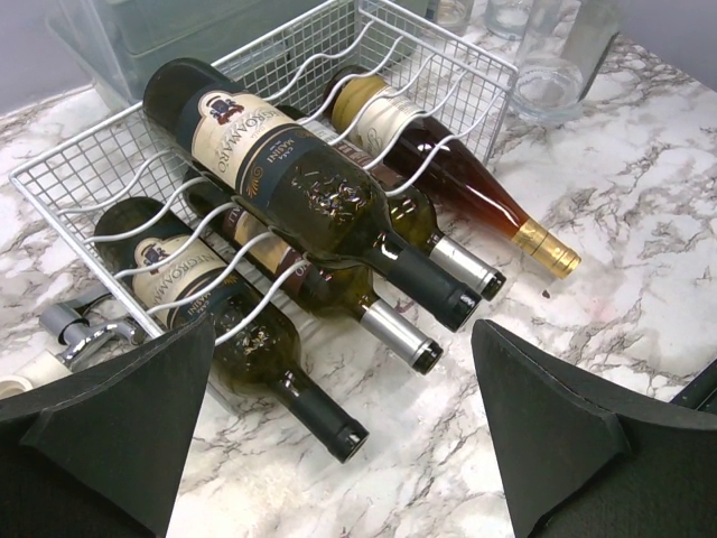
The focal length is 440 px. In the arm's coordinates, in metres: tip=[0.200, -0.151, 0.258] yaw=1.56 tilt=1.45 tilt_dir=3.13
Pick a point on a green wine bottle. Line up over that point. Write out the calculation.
Green wine bottle: pixel (327, 207)
Going straight down, the gripper lands at: (347, 447)
Gap right in the image ≈ -0.013 m
Gap up in the image ≈ 0.123 m
Image right, in the arm's axes = (cos(yaw), sin(yaw)) = (cos(1.56), sin(1.56)) = (0.011, 1.000)
Image up, in the arm's axes = (-sin(yaw), cos(yaw)) = (-1.000, 0.011)
Move = gap right * image right + gap up * image up = -0.013 * (0.011, 1.000) + 0.123 * (-1.000, 0.011) = (-0.123, -0.012) m
Goal = tip + move = (0.200, -0.151) + (-0.123, -0.012) = (0.077, -0.163) m
Length of the move = sqrt((-0.123)^2 + (-0.012)^2) = 0.124 m
Lined up before moving (within 0.02 m)? 0.124 >= 0.02, so no
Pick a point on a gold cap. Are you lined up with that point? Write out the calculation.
Gold cap: pixel (536, 241)
Going straight down, the gripper lands at: (347, 447)
Gap right in the image ≈ 0.179 m
Gap up in the image ≈ 0.191 m
Image right, in the arm's axes = (cos(yaw), sin(yaw)) = (cos(1.56), sin(1.56)) = (0.011, 1.000)
Image up, in the arm's axes = (-sin(yaw), cos(yaw)) = (-1.000, 0.011)
Move = gap right * image right + gap up * image up = 0.179 * (0.011, 1.000) + 0.191 * (-1.000, 0.011) = (-0.189, 0.181) m
Goal = tip + move = (0.200, -0.151) + (-0.189, 0.181) = (0.011, 0.030) m
Length of the move = sqrt((-0.189)^2 + 0.181^2) = 0.262 m
Lined up (within 0.02 m)? 0.262 >= 0.02, so no
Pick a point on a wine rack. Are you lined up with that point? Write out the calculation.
Wine rack: pixel (289, 53)
Going straight down, the gripper lands at: (347, 447)
Gap right in the image ≈ -0.064 m
Gap up in the image ≈ 0.356 m
Image right, in the arm's axes = (cos(yaw), sin(yaw)) = (cos(1.56), sin(1.56)) = (0.011, 1.000)
Image up, in the arm's axes = (-sin(yaw), cos(yaw)) = (-1.000, 0.011)
Move = gap right * image right + gap up * image up = -0.064 * (0.011, 1.000) + 0.356 * (-1.000, 0.011) = (-0.357, -0.060) m
Goal = tip + move = (0.200, -0.151) + (-0.357, -0.060) = (-0.157, -0.211) m
Length of the move = sqrt((-0.357)^2 + (-0.060)^2) = 0.362 m
Lined up (within 0.02 m)? 0.362 >= 0.02, so no
